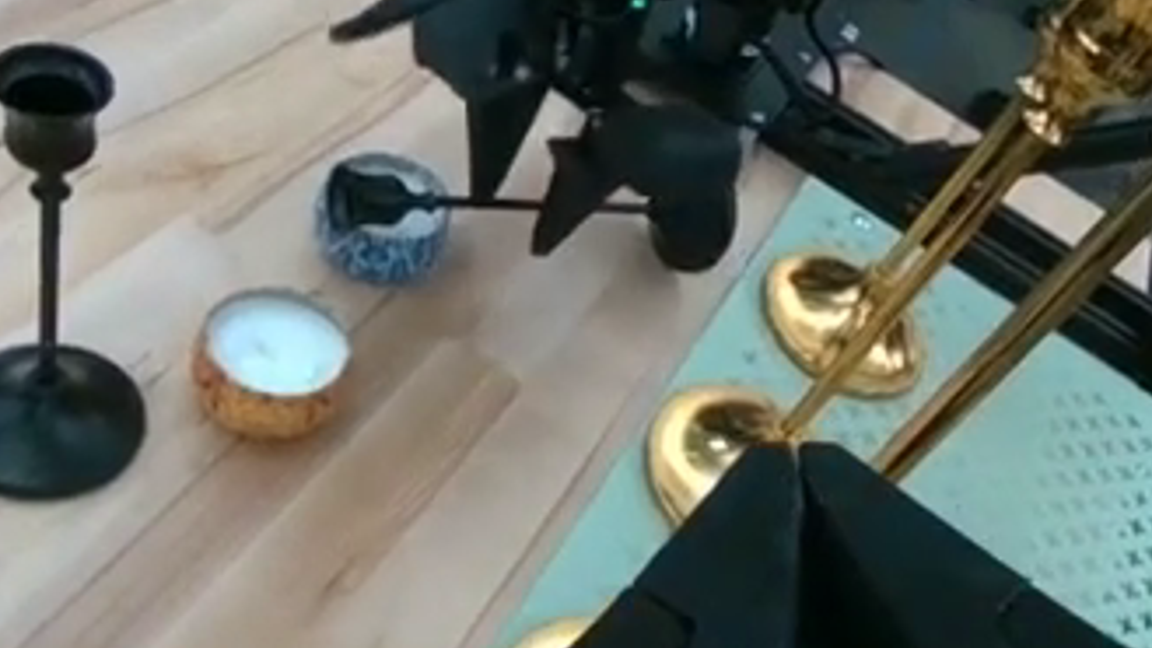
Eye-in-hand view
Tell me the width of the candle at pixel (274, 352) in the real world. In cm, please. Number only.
5.8
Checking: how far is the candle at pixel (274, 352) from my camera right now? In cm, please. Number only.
47.9
